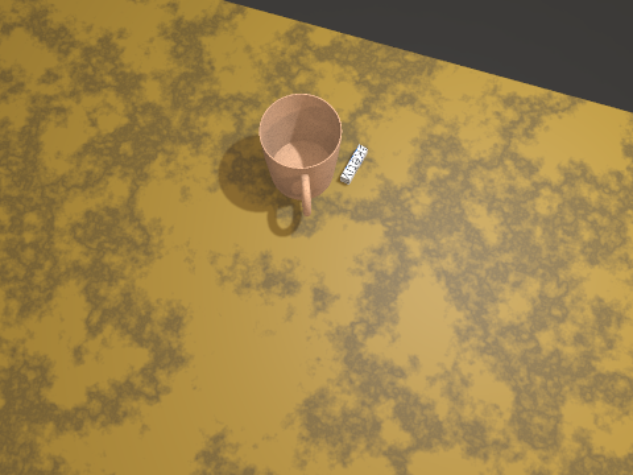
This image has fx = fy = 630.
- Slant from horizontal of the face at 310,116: 87 deg
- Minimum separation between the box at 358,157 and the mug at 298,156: 0.4 in
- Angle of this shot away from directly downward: 17 deg
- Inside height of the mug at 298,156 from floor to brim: 4.3 in
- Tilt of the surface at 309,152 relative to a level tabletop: 0 deg
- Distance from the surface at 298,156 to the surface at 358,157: 3.1 in
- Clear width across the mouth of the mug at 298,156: 3.6 in
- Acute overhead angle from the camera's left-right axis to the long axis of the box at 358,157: 61 deg
